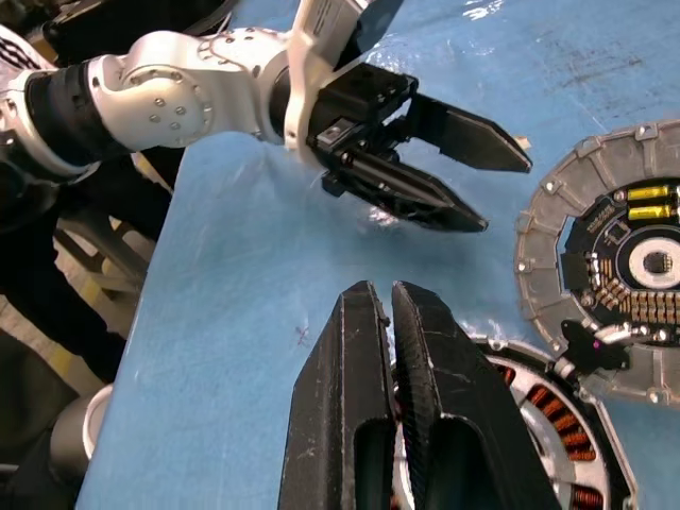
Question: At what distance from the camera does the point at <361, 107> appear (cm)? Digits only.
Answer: 20.3

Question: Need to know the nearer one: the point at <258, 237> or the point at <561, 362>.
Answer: point at <561, 362>

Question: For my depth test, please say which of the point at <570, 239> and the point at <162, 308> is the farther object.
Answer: point at <162, 308>

